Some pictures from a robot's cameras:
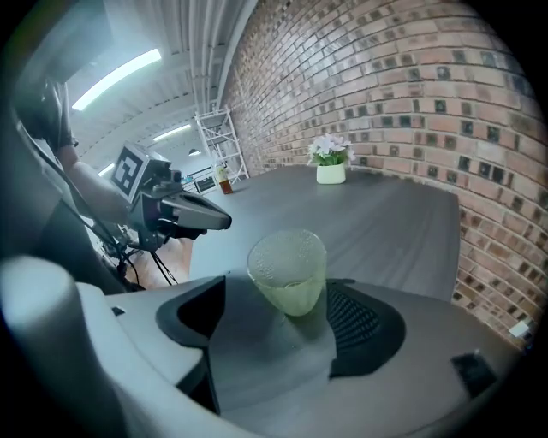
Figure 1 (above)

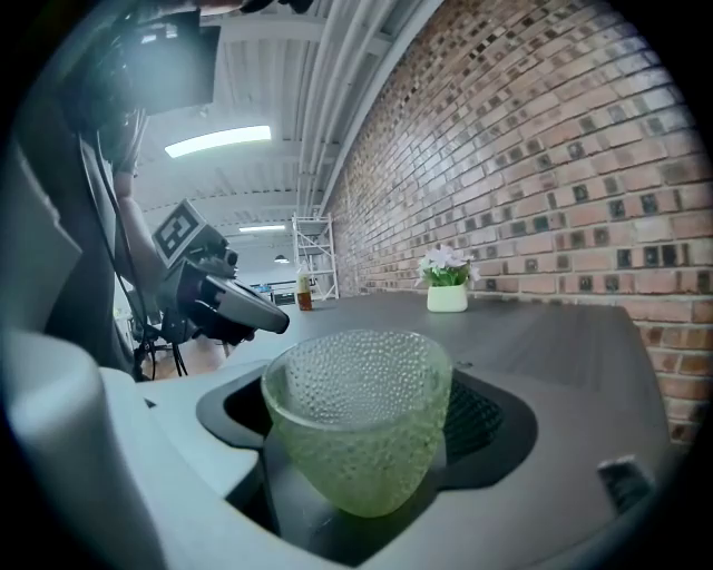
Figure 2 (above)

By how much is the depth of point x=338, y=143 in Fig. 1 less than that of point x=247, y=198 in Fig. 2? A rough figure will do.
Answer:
2.64 m
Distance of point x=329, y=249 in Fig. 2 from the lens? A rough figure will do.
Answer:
2.79 m
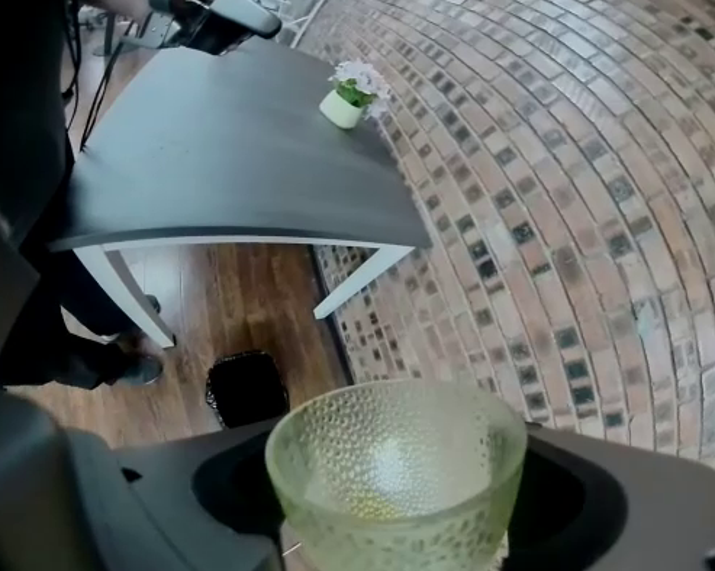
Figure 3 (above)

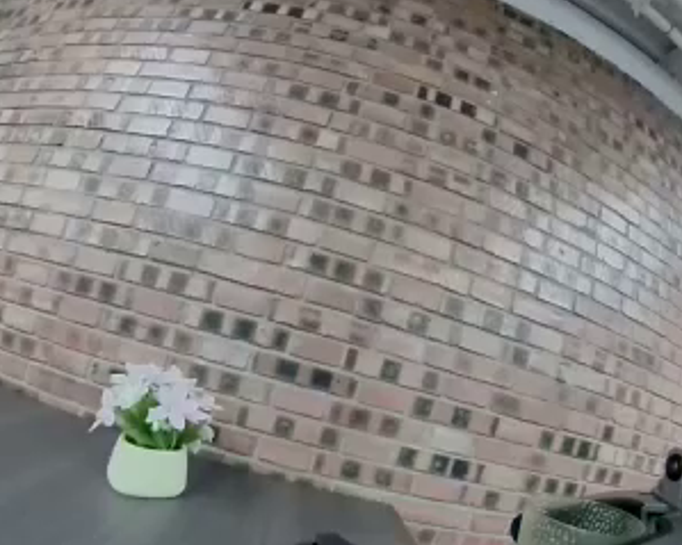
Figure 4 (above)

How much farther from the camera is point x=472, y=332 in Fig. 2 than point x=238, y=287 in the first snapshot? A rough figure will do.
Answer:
0.08 m
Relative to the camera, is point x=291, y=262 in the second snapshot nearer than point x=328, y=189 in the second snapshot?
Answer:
No
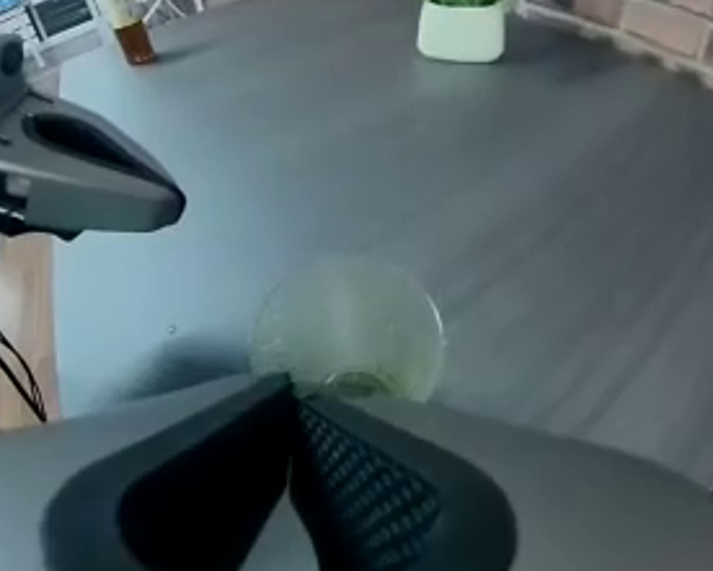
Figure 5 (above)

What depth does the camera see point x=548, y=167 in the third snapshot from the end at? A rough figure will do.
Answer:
0.35 m
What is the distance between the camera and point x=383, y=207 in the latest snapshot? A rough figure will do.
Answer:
0.33 m
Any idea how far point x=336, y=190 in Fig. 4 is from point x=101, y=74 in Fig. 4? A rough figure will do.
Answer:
0.75 m
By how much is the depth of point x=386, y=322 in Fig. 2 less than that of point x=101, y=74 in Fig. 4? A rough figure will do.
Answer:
0.37 m
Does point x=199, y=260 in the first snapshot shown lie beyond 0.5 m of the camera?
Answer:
No
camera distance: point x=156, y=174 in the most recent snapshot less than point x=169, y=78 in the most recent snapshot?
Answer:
Yes
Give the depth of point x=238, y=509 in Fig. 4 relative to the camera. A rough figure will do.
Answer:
0.44 m
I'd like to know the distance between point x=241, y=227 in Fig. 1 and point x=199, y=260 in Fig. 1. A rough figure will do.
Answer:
0.15 m
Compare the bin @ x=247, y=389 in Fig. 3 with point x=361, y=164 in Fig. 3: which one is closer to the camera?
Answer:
Point x=361, y=164 in Fig. 3
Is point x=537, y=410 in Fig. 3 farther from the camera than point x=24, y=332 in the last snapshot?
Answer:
No
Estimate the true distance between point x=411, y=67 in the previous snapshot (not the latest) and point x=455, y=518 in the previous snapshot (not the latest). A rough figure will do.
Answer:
1.17 m
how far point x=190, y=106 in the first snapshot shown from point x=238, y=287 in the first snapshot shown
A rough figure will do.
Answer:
4.07 m
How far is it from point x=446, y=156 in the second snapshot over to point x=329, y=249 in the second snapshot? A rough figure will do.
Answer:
2.35 m
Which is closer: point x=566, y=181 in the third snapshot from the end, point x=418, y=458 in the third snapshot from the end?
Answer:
Point x=418, y=458 in the third snapshot from the end
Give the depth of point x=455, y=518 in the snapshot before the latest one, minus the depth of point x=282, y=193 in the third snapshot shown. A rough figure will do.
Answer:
0.26 m
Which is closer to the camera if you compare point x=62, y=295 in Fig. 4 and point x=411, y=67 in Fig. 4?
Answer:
Point x=62, y=295 in Fig. 4
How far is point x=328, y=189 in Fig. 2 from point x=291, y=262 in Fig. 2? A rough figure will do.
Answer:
2.51 m
